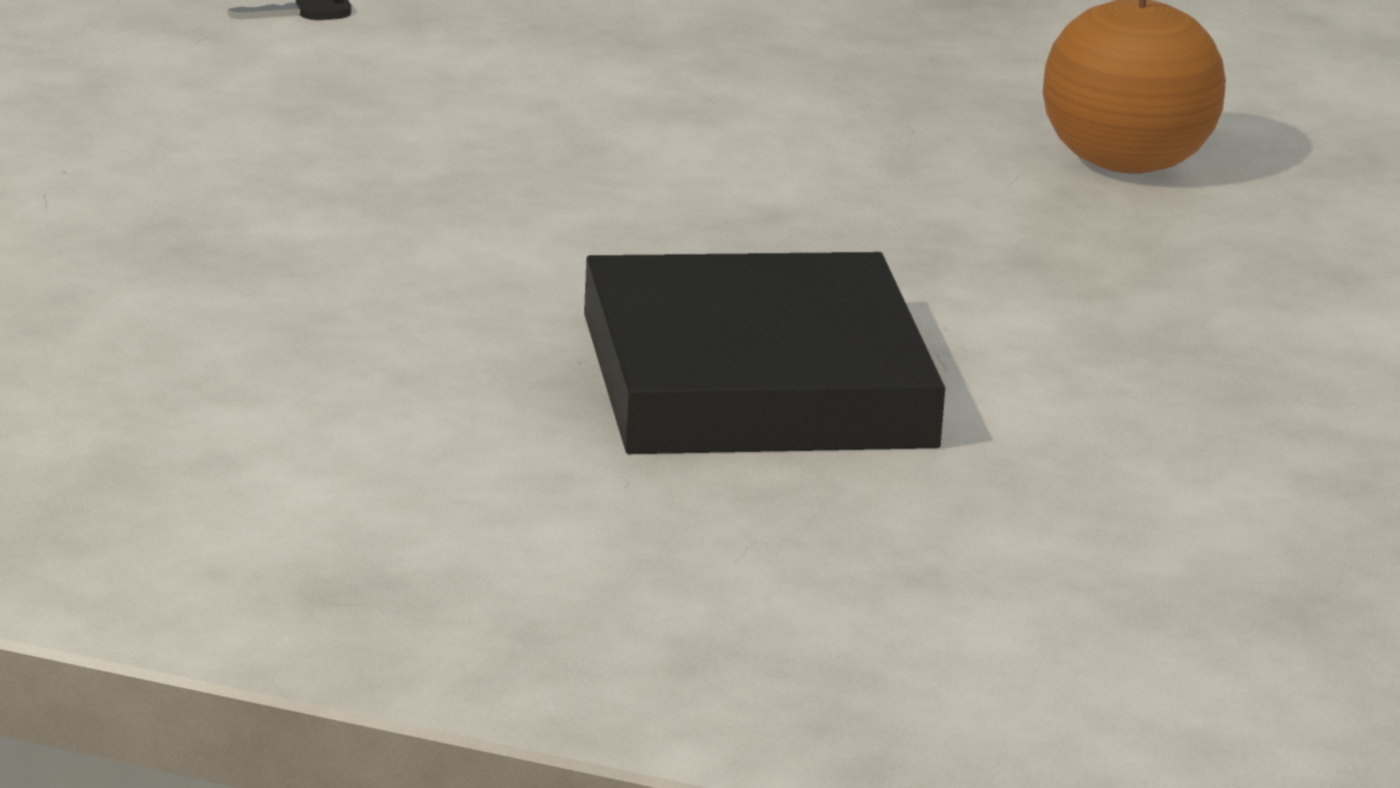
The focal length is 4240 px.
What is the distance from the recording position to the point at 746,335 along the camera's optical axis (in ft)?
4.187

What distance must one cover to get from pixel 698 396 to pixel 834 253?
11.5 centimetres

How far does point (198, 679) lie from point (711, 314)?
0.245 meters

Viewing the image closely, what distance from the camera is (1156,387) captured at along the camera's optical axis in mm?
1308

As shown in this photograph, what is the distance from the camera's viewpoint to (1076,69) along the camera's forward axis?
1.442 m

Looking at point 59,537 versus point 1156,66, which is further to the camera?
point 1156,66

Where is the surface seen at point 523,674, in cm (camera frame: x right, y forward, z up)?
(-4.7, 112.2, -7.4)

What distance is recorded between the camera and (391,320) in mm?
1325

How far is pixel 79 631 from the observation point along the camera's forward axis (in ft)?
3.711

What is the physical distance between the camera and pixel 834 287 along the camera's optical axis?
51.67 inches

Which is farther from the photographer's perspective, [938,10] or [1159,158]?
[938,10]

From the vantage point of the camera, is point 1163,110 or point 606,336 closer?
point 606,336

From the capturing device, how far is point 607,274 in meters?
1.313

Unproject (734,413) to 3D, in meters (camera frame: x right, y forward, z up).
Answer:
(0.010, 1.245, -0.006)

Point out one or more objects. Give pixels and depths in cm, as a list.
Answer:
- key (297, 8): 156.9 cm

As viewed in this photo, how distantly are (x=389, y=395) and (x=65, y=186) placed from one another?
0.631 feet

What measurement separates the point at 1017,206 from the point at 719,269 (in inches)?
6.13

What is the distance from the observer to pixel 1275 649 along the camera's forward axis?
1.156 m
